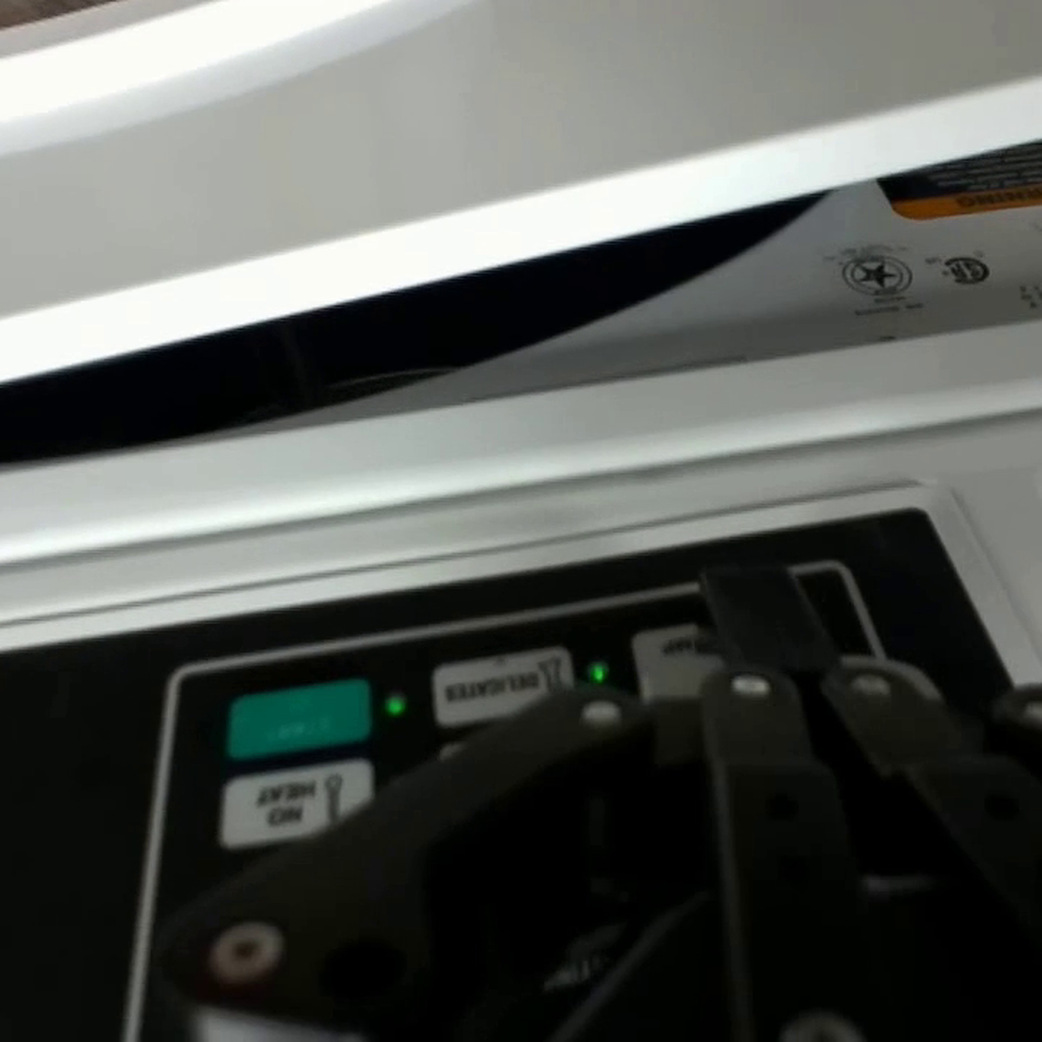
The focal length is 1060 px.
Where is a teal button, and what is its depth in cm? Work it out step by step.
Location: (303, 718)
Edges: (227, 730), (369, 708)
Apparent size = √((369 - 227)² + (730 - 708)²) = 144 px
Physical size ≈ 2.4 cm
Distance = focal length · physical size / apparent size = 1060 · 2.4 / 144 = 17.7 cm
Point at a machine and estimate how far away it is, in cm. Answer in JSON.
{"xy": [245, 359], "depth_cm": 25.6}
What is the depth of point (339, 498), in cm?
21.0
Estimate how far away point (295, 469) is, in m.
0.214
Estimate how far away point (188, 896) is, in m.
0.159
